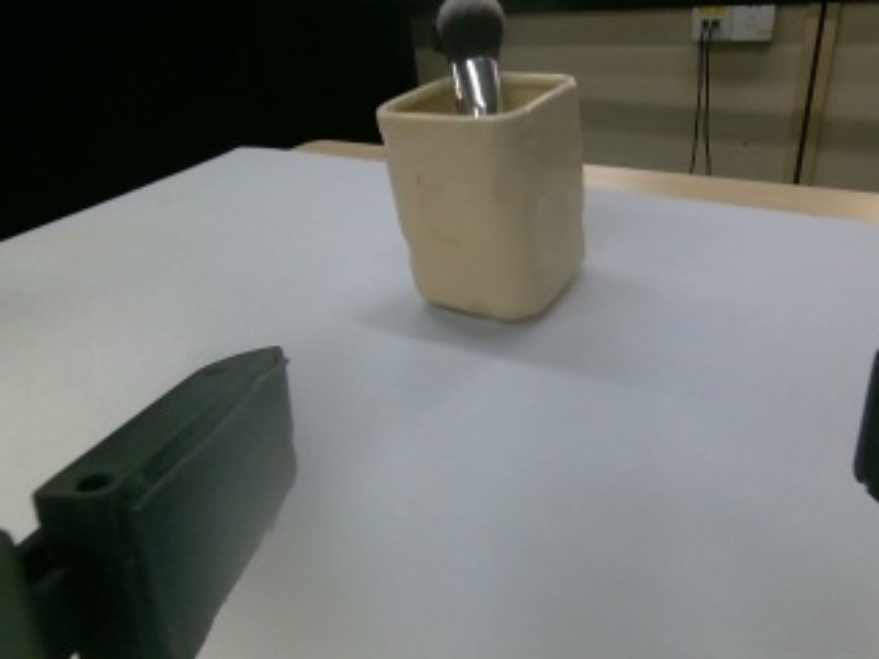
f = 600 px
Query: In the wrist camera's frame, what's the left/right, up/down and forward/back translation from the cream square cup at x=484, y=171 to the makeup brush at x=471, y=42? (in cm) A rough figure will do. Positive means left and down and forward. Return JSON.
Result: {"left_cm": 1, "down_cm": -8, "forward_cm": 4}
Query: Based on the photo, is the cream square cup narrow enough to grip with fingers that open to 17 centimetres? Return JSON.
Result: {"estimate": true}
